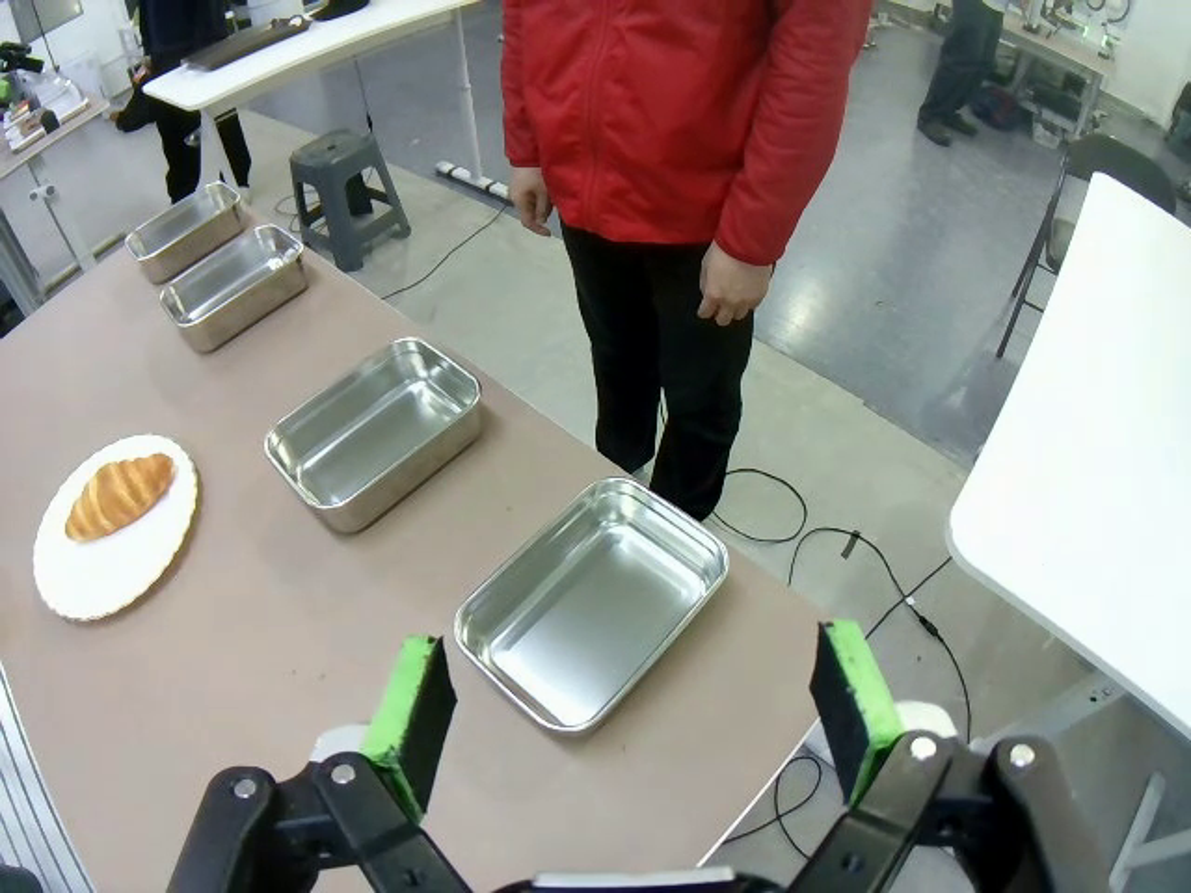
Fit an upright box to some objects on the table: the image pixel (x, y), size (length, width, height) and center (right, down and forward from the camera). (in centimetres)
- silver metal tray: [581, 613]; [17.9, 12.1, 4.7]; [-0.2, 11.6, 49.0] cm
- silver metal tray: [356, 449]; [18.6, 13.9, 5.3]; [-19.5, -1.1, 59.4] cm

